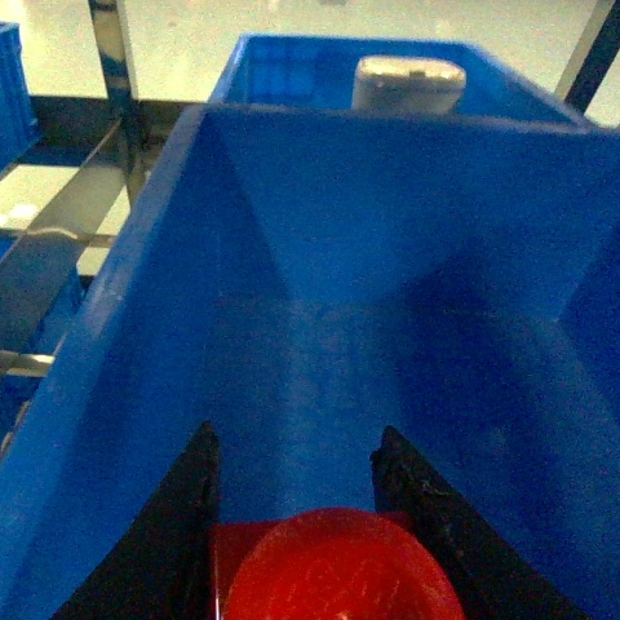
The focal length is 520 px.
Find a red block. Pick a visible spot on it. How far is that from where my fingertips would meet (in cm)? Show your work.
Where the fingertips would meet: pixel (293, 437), depth ≈ 10.1 cm
Red block: pixel (337, 568), depth ≈ 6.1 cm
Ahead = object depth - fingertip depth = 6.1 - 10.1 = -4.0 cm
Right of the fingertips ≈ 0.2 cm
Down from the fingertips ≈ 0.7 cm
Straight-line distance = sqrt(ahead^2 + right^2 + down^2) = sqrt((-4.0)^2 + 0.2^2 + 0.7^2) = 4.1 cm
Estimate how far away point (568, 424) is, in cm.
37.7
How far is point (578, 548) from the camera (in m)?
0.31
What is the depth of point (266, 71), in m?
0.74
